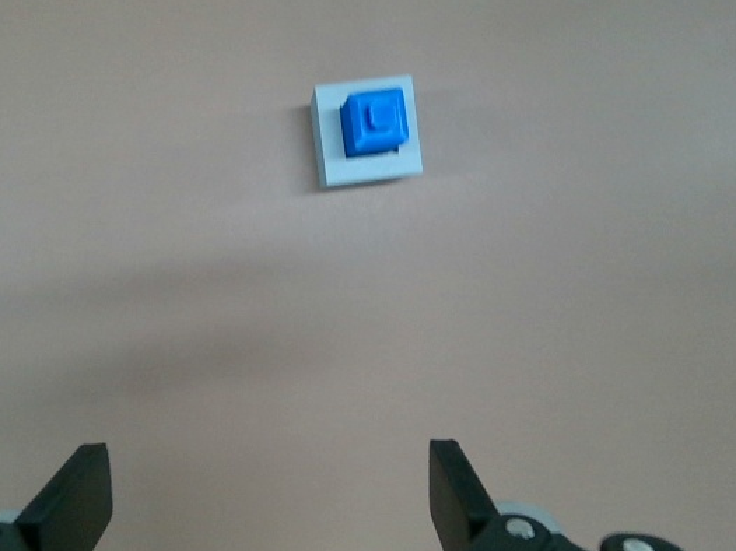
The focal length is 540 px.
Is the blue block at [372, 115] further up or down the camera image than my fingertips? Up
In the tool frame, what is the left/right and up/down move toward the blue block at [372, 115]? Right by 6 cm, up by 13 cm
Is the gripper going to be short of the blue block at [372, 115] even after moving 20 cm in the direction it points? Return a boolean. True
